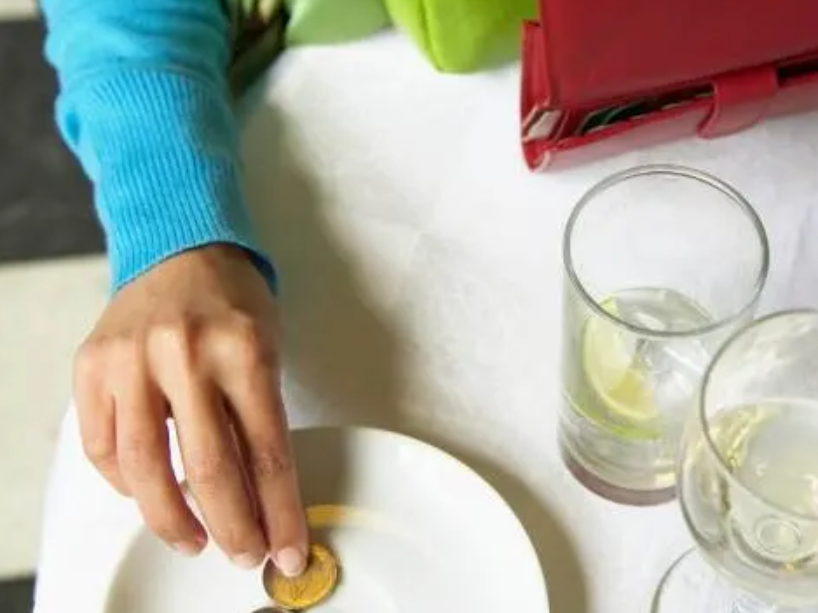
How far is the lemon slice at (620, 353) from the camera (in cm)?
54.4
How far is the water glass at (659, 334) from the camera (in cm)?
55.9
